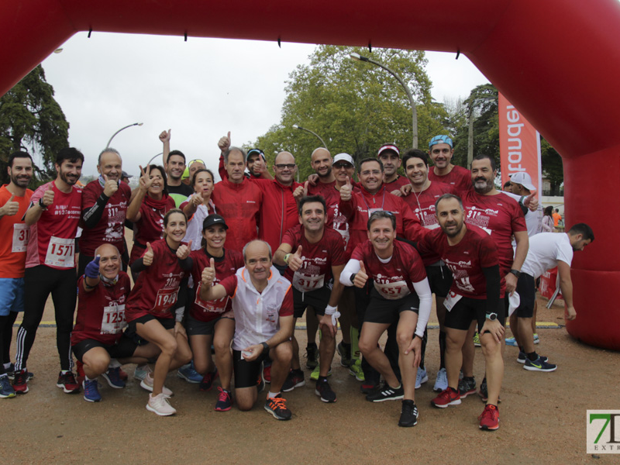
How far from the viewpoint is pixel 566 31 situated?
16.9ft

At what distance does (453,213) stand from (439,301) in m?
1.21

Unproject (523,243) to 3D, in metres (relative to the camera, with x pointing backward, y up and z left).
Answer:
(-4.72, -0.11, -2.01)

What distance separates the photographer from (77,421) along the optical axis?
12.4ft

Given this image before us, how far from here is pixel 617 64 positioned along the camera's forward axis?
5298mm

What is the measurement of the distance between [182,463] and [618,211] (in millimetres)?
5382

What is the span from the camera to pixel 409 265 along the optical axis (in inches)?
166

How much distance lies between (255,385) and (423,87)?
91.8 feet

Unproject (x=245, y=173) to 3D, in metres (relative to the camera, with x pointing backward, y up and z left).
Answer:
(-5.33, 0.66, 0.73)

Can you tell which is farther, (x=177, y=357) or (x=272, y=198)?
(x=272, y=198)

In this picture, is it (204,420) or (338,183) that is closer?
(204,420)

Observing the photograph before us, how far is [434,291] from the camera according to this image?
4.86 m

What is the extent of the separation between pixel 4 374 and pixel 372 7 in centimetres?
508

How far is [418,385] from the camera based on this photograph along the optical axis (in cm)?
487

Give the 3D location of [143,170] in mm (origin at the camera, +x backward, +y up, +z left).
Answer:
(-4637, 609, 1646)

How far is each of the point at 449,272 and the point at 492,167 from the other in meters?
1.18

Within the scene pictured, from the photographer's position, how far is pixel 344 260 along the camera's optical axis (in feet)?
15.4

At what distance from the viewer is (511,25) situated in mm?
5228

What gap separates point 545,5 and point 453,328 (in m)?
3.44

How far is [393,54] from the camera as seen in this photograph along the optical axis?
95.2ft

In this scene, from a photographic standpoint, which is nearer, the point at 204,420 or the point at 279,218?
the point at 204,420
